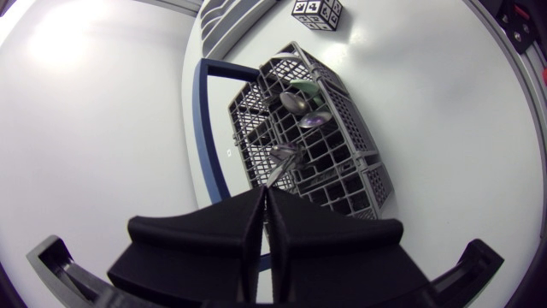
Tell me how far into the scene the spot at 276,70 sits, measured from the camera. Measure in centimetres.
Approximately 23.2 cm.
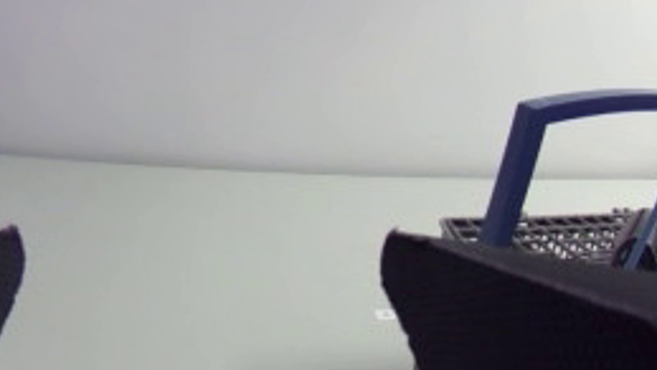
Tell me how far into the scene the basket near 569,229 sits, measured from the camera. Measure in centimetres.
Approximately 36.2 cm.
